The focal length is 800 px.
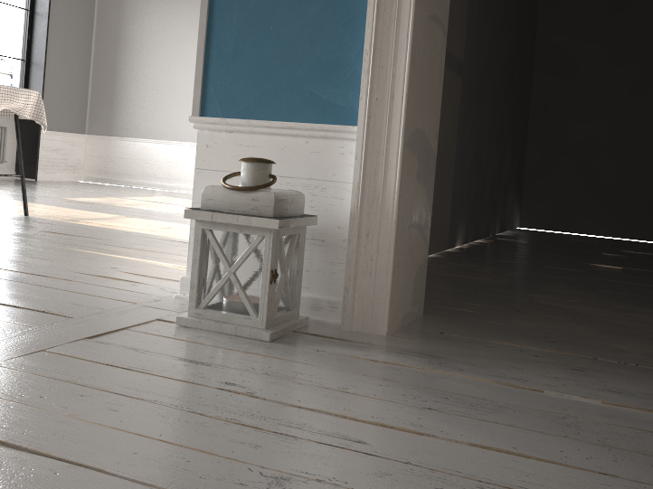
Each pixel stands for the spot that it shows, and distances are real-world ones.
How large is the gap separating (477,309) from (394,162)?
87 cm

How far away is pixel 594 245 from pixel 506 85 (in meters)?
1.47

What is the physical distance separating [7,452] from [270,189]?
46.1 inches

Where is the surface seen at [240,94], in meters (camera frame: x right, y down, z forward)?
(-0.27, -0.47, 2.49)

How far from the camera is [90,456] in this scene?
1.25 meters

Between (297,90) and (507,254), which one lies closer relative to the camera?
(297,90)

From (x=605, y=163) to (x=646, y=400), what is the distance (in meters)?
6.31

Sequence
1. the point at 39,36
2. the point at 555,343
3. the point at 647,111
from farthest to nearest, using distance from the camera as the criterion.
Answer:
the point at 39,36
the point at 647,111
the point at 555,343

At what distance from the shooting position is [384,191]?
7.57 feet

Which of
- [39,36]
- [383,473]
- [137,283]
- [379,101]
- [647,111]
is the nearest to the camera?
[383,473]

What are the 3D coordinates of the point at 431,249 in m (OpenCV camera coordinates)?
(0.61, 0.03, 4.68)

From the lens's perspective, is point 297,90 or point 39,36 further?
point 39,36

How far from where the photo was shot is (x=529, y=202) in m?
8.06

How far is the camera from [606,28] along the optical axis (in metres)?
7.69

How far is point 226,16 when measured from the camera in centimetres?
249

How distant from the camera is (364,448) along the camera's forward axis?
4.61 feet

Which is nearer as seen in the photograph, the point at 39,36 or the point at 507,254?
the point at 507,254

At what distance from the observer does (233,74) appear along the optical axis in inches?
98.1

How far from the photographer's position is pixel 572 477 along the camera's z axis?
138cm

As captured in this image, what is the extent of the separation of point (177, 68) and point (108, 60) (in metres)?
1.02

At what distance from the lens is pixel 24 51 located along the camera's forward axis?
901 cm

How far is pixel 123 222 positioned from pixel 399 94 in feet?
10.2

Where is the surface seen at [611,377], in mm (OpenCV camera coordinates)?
(716, 331, 2099)
